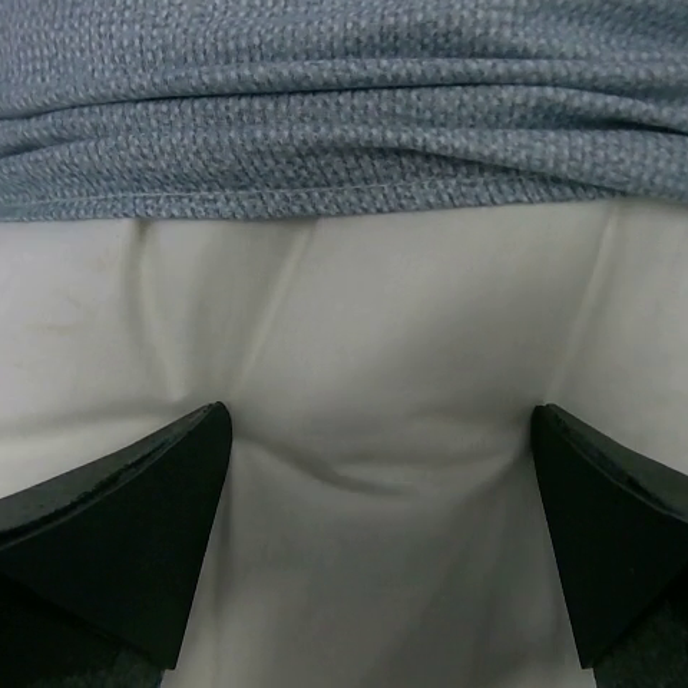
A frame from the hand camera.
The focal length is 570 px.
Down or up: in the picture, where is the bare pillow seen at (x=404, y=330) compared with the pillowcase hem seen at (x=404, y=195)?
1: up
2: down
2
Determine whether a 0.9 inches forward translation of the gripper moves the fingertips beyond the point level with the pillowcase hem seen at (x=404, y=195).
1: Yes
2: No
2
